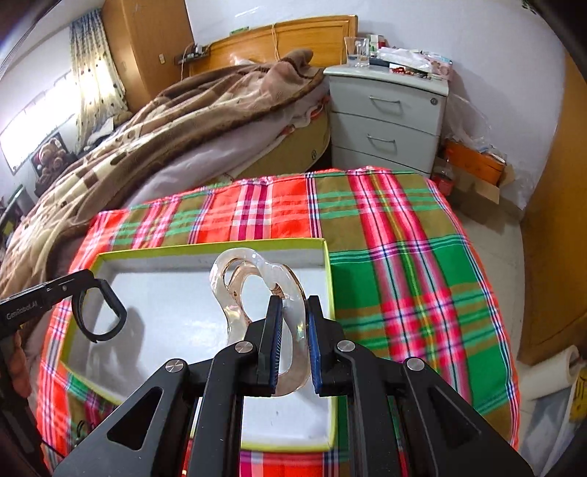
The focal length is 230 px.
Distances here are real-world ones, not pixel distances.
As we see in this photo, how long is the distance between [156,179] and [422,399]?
541 mm

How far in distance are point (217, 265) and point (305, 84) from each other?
72.5 cm

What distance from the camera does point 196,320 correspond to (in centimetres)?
17.6

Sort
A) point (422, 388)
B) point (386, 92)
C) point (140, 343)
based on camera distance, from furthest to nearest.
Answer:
point (386, 92) → point (140, 343) → point (422, 388)

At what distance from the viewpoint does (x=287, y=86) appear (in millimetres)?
588

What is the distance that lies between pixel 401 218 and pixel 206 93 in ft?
3.225

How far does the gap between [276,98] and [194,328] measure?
64.5 centimetres

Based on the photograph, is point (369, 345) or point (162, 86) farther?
point (162, 86)

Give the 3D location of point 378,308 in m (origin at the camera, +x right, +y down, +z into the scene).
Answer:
(0.069, 0.049, 0.166)

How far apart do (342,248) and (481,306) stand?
14.7 centimetres

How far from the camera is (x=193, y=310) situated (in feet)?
0.599

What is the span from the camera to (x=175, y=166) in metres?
0.440

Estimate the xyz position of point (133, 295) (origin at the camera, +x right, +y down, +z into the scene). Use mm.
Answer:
(-173, 53, 200)

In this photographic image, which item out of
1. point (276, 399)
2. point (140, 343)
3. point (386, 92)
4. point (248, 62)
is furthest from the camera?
point (248, 62)

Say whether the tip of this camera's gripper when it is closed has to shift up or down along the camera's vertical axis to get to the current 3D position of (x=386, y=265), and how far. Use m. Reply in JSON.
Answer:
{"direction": "up", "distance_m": 0.020}

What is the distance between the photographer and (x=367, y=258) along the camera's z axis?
0.197 metres

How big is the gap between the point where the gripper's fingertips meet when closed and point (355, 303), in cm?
6.7

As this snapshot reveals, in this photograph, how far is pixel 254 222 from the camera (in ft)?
0.779

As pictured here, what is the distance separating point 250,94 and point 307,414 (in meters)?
0.961

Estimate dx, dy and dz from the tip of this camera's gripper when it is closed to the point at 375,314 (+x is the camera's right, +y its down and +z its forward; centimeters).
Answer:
(6.5, 1.6, 3.4)

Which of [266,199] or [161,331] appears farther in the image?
[266,199]

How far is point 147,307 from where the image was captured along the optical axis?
189mm

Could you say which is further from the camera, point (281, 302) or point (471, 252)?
point (471, 252)

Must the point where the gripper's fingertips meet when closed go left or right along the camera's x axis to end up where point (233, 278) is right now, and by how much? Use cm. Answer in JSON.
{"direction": "left", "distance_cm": 3.5}

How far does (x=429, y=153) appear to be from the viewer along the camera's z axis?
57.5 centimetres

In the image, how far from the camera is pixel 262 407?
0.420 feet

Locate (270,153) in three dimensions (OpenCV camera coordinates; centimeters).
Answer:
(-6.0, -27.1, 61.6)
